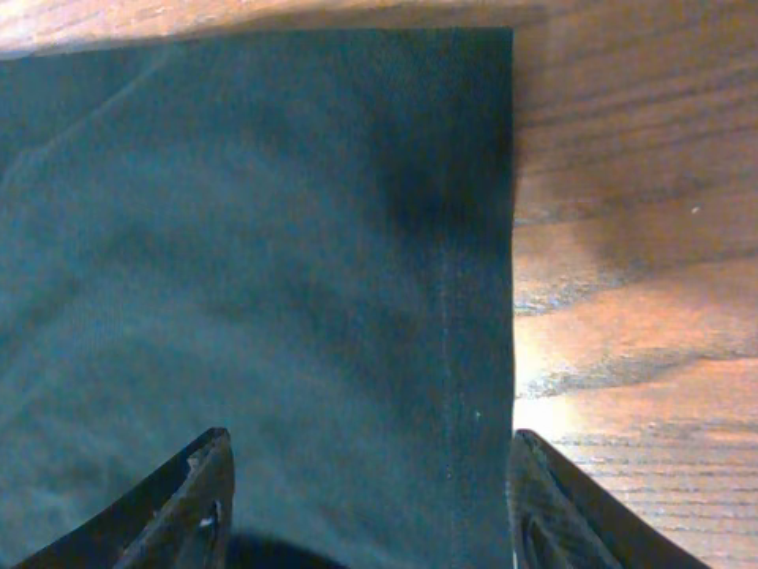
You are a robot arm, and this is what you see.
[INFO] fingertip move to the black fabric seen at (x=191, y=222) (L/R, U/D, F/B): 6.3 cm left, 1.6 cm up and 9.9 cm forward
